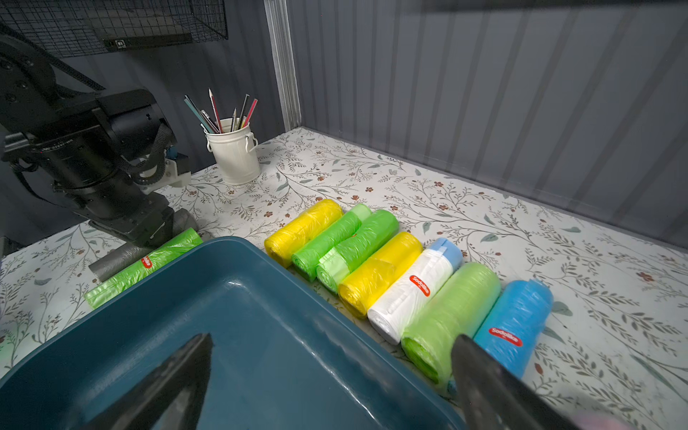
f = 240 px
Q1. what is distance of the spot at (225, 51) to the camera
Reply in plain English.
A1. Maybe 65.6 cm.

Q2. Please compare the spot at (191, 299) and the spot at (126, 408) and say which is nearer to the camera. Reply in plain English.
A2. The spot at (126, 408), I think.

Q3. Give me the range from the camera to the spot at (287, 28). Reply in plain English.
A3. 70.8 cm, roughly.

